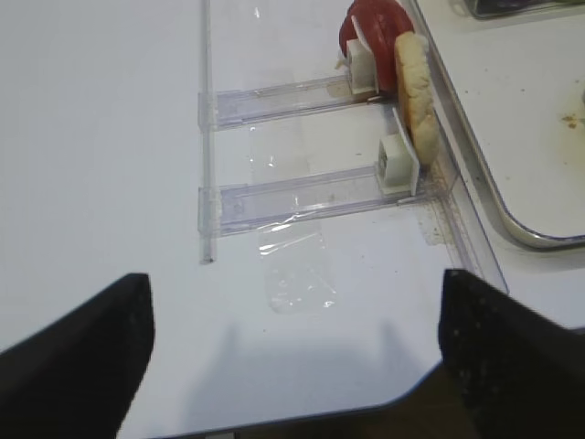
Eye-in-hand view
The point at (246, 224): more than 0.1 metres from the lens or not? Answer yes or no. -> yes
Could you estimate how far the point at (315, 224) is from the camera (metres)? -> 0.313 metres
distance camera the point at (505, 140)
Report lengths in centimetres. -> 33.2 centimetres
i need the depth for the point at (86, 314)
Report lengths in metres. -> 0.093 metres
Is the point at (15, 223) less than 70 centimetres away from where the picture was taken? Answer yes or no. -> yes
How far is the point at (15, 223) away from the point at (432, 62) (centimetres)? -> 35.7 centimetres
